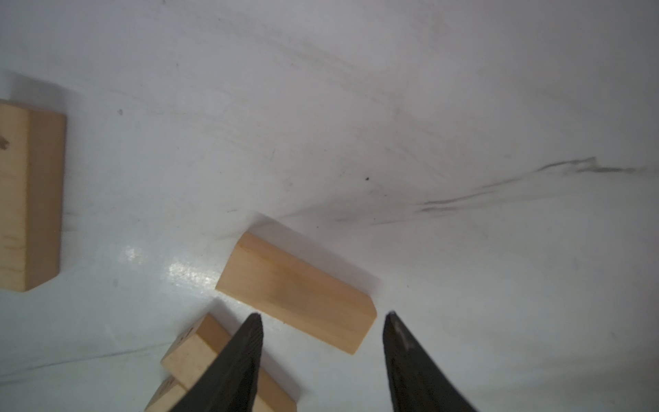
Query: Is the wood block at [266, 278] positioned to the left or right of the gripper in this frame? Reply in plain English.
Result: The wood block at [266, 278] is positioned to the gripper's left.
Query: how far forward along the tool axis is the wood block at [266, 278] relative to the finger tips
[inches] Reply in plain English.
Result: Ignoring sideways offset, the wood block at [266, 278] is ahead of the fingertips along the gripper's pointing direction by 0.7 in.
